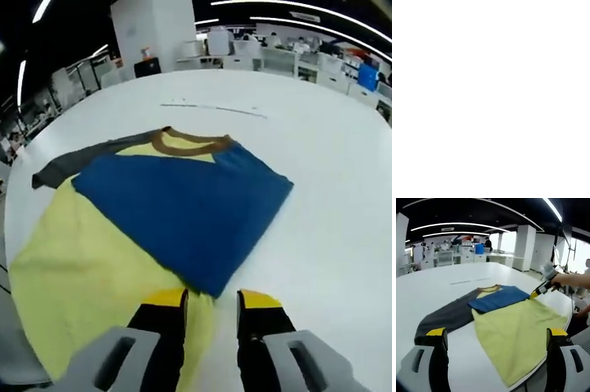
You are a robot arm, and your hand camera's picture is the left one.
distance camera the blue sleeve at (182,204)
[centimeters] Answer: 18.3 cm.
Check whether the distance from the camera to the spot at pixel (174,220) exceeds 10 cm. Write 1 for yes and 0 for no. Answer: 1
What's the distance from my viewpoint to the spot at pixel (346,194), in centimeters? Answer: Looks like 16.3 cm.
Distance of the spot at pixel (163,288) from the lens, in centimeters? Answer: 13.0 cm.
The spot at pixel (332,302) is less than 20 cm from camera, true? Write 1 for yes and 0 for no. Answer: 1
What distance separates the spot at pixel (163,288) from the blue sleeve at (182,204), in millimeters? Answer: 88 mm or so.
